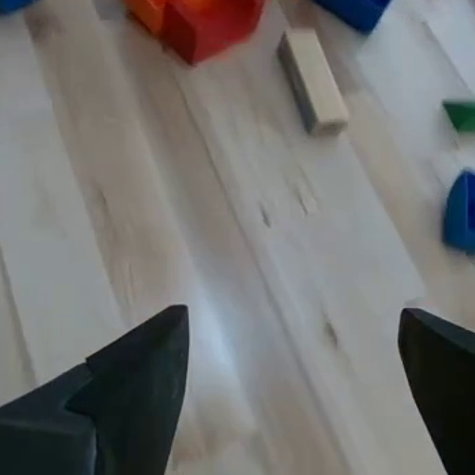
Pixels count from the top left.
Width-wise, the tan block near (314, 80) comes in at 3 centimeters.
